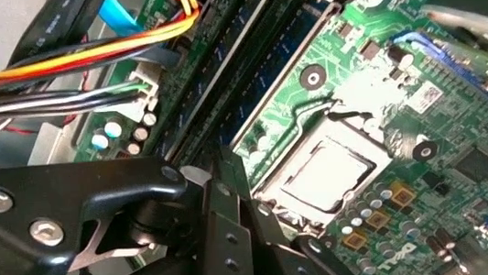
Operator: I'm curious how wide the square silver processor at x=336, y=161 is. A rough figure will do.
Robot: 2 inches
